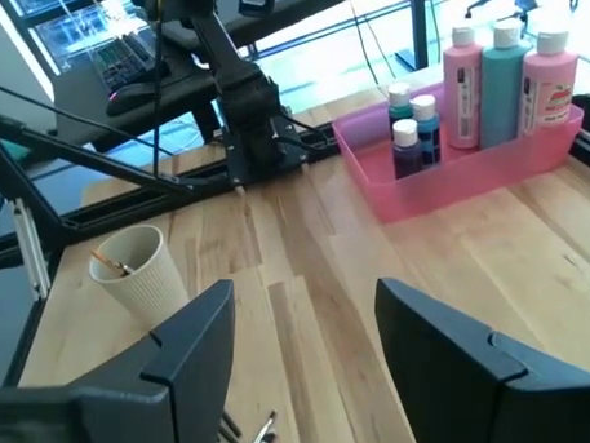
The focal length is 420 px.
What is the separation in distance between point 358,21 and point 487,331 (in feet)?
11.821

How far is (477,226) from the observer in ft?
1.582

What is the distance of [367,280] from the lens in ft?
1.516

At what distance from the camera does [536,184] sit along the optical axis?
0.507 meters

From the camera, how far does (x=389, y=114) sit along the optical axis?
58.2 centimetres

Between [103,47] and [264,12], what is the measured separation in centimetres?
103.1

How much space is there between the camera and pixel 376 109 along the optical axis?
24.22 inches

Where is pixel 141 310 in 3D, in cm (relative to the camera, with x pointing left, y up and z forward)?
(16.5, -9.5, 44.0)

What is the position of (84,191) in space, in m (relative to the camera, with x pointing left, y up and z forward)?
(0.394, 0.056, 0.763)

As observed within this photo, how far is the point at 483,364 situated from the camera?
2.51 inches

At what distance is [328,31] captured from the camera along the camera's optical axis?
10.900ft

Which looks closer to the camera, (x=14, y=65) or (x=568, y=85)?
(x=568, y=85)

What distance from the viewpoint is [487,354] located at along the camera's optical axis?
0.219 feet

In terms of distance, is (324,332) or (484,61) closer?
(324,332)

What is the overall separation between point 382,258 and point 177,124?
2.139 feet

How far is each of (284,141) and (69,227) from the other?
0.368 meters

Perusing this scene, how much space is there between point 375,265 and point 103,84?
2.737ft

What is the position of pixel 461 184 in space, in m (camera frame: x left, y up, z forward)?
(-0.193, 0.044, 0.497)

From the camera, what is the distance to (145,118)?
0.843 meters

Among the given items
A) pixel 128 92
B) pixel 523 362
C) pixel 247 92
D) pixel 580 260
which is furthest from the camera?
pixel 128 92

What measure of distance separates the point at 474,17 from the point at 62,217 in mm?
3116

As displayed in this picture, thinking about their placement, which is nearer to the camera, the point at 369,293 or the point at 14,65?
the point at 369,293

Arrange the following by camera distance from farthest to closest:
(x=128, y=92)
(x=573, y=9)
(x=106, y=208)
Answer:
(x=573, y=9) → (x=128, y=92) → (x=106, y=208)
